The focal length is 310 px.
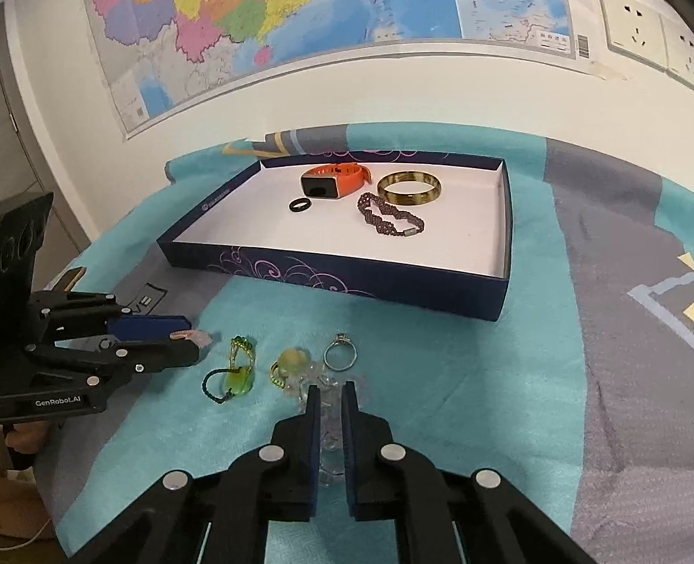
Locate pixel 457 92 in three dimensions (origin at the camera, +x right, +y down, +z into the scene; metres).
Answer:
(0.134, -0.231, 0.303)

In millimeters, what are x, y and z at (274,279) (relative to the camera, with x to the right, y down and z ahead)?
(-52, -2, 221)

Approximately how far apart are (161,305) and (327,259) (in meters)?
0.16

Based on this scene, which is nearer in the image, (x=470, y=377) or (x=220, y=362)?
(x=470, y=377)

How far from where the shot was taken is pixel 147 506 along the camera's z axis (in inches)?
1.76

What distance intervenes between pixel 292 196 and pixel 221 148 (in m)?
0.27

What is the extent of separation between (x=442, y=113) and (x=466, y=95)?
0.04m

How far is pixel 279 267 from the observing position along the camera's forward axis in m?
0.21

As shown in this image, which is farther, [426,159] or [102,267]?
[102,267]

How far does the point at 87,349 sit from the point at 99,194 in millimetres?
1046

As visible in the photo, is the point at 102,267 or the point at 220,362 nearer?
the point at 220,362

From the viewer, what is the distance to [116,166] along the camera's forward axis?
698 mm

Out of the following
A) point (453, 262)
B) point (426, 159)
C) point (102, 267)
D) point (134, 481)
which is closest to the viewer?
point (134, 481)

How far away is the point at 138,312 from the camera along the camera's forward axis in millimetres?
230

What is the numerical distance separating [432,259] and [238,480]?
0.603 ft

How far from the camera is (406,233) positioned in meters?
0.23

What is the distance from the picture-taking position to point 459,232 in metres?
0.23

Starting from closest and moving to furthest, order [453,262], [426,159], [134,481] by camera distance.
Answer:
[134,481], [453,262], [426,159]

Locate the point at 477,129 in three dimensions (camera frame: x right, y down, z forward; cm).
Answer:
(15.8, -18.7, 31.5)

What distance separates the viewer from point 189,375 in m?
0.17

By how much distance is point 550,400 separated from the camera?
119 mm

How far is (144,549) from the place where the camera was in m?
0.03
